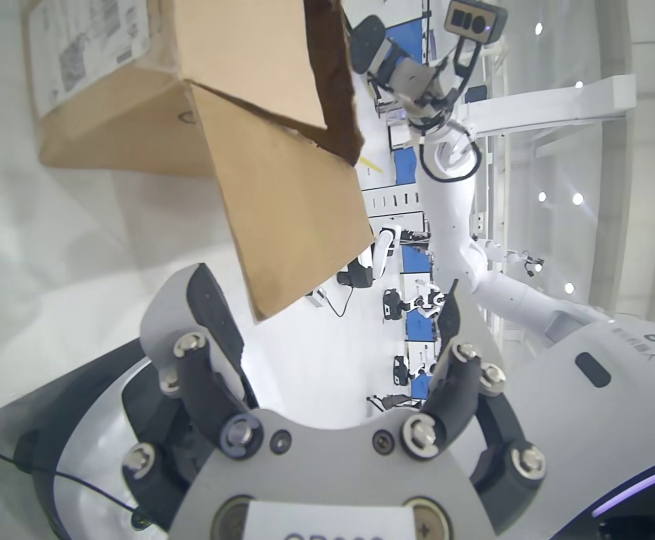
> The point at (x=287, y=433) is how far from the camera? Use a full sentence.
Relative to the camera, the point at (x=287, y=433) sits at a depth of 0.061 m.
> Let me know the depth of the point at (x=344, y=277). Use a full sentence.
The image puts the point at (x=344, y=277) at a depth of 2.495 m.
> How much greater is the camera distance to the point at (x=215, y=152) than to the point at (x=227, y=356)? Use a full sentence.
The depth offset of the point at (x=215, y=152) relative to the point at (x=227, y=356) is 0.027 m.
